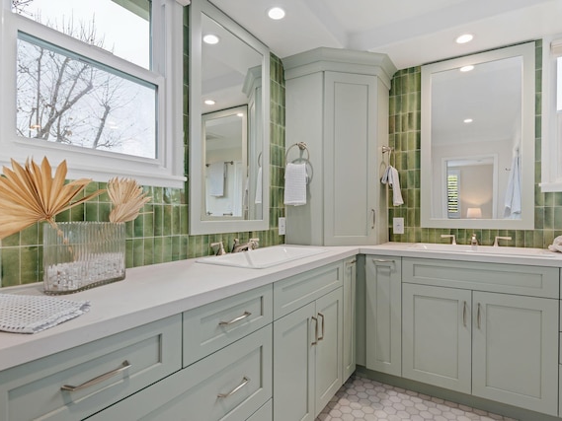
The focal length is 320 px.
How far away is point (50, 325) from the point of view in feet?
2.14

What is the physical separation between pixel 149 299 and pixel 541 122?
2.73 m

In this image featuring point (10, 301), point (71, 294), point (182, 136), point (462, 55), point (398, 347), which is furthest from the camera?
point (462, 55)

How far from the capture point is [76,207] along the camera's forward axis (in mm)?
1215

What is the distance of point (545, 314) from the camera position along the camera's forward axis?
1735 mm

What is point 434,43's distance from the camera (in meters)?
2.32

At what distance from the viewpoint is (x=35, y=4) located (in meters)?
1.16

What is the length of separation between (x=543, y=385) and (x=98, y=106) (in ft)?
8.65

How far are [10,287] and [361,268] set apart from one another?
1.89 meters

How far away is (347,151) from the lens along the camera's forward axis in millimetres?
2440

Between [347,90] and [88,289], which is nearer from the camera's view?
[88,289]

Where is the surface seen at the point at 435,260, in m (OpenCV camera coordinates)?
(0.97, 0.32, 2.02)

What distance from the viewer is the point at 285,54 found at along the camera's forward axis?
2.45m

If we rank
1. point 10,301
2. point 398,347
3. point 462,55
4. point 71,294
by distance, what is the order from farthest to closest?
point 462,55
point 398,347
point 71,294
point 10,301

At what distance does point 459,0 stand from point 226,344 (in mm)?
2466

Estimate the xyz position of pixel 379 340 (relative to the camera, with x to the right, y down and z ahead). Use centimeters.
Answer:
(67, 89, 218)

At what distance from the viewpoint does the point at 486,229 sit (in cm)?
241

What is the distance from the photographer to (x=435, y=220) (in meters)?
2.58

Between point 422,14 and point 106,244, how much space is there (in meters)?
2.46

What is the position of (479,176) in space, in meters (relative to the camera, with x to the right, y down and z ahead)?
(1.52, -0.26, 2.45)

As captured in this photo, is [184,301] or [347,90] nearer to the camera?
[184,301]

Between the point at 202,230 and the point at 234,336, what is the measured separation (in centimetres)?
78
